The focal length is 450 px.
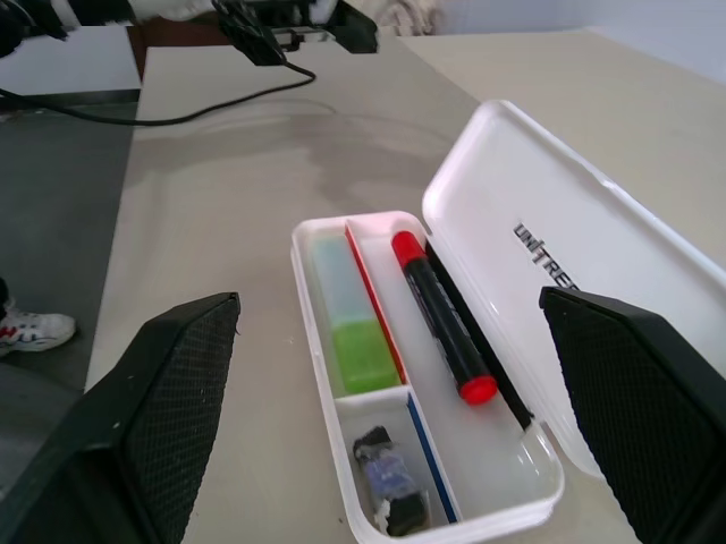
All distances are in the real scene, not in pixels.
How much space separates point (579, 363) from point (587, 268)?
13.9 cm

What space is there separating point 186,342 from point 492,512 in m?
0.154

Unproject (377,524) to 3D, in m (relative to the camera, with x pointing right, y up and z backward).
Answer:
(0.007, -0.100, -0.176)

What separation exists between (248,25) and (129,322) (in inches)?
8.50

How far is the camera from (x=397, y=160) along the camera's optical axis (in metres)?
0.419

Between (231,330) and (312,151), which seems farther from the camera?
(312,151)

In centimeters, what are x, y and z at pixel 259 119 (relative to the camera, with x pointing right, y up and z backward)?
(-10.5, 16.1, -47.2)

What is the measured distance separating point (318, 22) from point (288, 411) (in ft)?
0.897

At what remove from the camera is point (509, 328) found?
0.237 m

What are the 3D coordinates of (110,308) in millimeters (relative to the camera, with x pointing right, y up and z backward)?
(-148, -22, -265)

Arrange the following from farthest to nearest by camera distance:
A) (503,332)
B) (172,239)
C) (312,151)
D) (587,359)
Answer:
1. (312,151)
2. (172,239)
3. (503,332)
4. (587,359)

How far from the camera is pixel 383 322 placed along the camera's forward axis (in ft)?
0.784

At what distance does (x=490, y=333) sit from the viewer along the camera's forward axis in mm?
240

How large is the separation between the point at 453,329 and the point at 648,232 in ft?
0.323

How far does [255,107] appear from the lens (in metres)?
0.497

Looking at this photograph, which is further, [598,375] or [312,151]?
[312,151]

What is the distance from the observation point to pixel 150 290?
10.94 inches

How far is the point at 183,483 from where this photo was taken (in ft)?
0.226

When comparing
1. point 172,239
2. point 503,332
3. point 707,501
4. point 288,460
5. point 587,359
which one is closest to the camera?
point 707,501

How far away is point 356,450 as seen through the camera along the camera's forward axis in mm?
192

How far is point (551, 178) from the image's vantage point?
23.2 centimetres

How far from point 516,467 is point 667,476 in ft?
0.474

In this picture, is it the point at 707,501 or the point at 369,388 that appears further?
the point at 369,388
